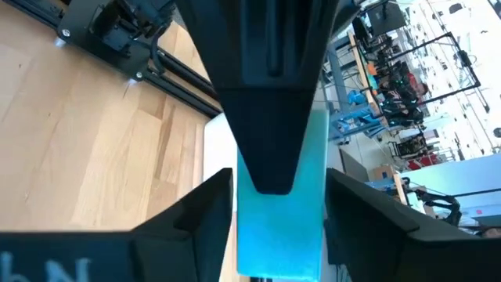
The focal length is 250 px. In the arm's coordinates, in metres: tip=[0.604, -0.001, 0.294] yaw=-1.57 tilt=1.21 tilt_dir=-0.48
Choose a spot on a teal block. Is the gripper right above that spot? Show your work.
Teal block: at (279, 219)
Spot straight below the gripper: (39, 263)
Gap right in the image ≈ -0.003 m
Gap up in the image ≈ -0.016 m, after correcting for the viewing angle (in raw pixels, the point is above the landing spot)
Image right, in the arm's axes = (cos(yaw), sin(yaw)) = (cos(-1.57), sin(-1.57)) = (0.001, -1.000)
Image up, in the arm's axes = (-sin(yaw), cos(yaw)) = (1.000, 0.001)
Move = gap right × image right + gap up × image up = -0.003 × (0.001, -1.000) + (-0.016) × (1.000, 0.001) = (-0.016, 0.003) m
New position = tip + move = (0.604, -0.001) + (-0.016, 0.003) = (0.588, 0.002) m
Distance to move = √((-0.016)² + 0.003²) = 0.016 m
Lined up (within 0.02 m)? 0.016 < 0.02, so yes
